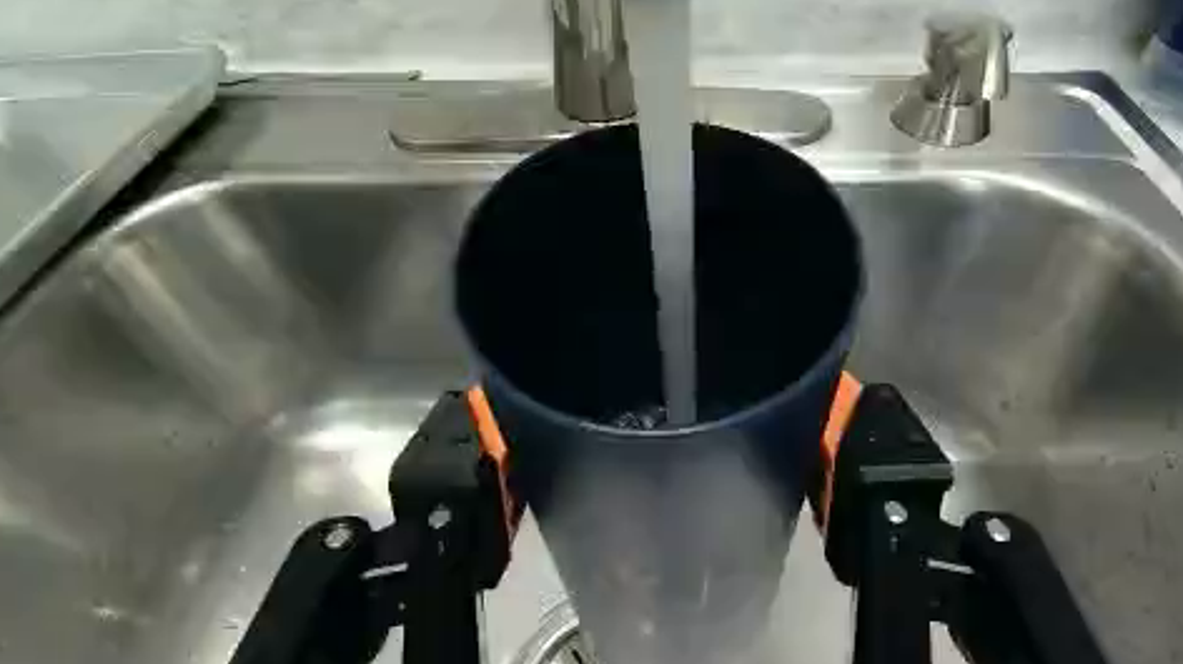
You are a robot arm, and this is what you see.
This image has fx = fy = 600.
| width (the faucet at [943, 106]) | 4.2 centimeters |
